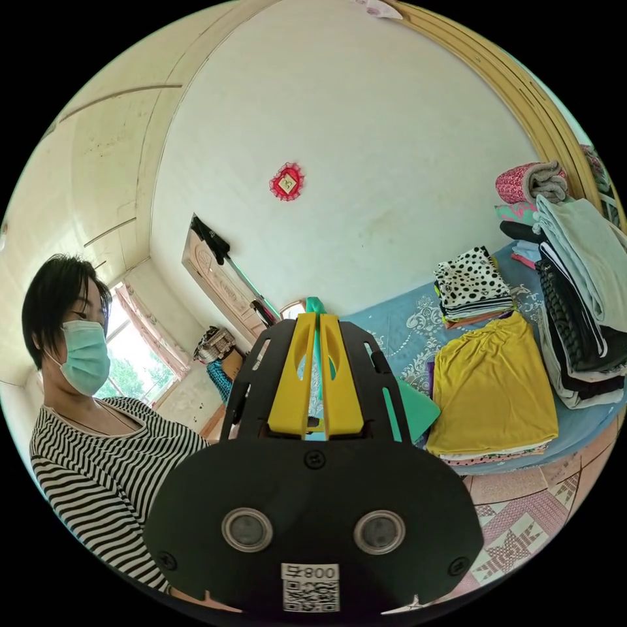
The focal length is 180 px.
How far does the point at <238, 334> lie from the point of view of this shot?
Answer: About 3.97m.
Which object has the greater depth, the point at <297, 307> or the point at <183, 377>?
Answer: The point at <183, 377>.
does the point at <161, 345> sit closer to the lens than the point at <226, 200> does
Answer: No.
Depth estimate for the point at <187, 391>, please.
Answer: About 3.95m.
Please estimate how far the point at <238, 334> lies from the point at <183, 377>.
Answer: About 2.12m.
